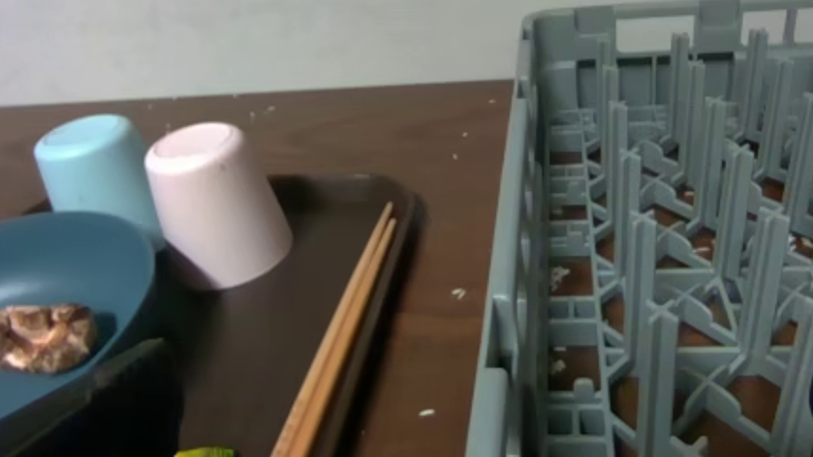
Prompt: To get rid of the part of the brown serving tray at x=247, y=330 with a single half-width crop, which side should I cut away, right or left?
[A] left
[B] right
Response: A

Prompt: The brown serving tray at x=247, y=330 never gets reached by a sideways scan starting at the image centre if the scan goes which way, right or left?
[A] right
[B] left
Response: A

